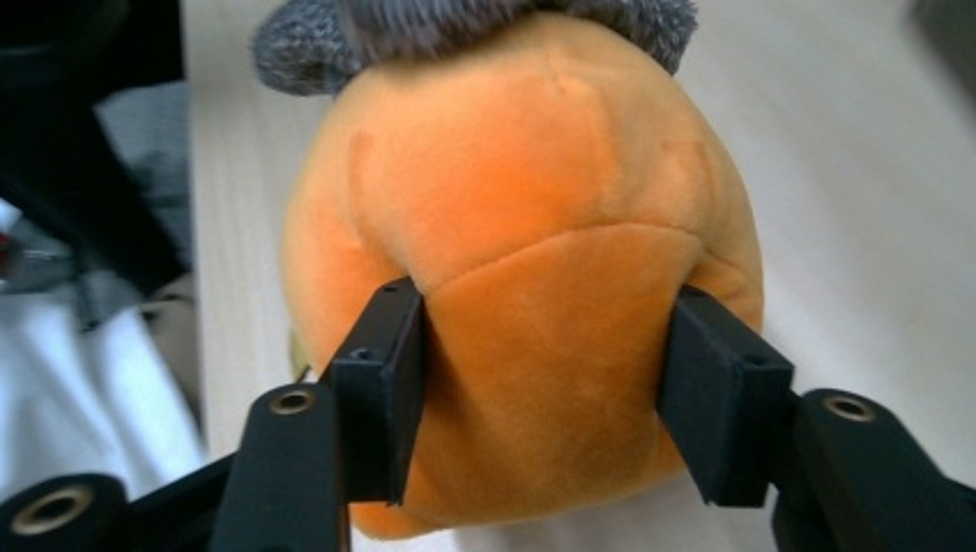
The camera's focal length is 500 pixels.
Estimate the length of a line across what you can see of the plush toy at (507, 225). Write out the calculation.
True span ≈ 8.6 cm
Edge pixels: (454, 58), (595, 501)
Apparent span = √((595 - 454)² + (501 - 58)²) = 465 px
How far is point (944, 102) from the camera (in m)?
0.214
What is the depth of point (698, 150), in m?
0.091
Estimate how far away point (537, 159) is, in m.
0.083
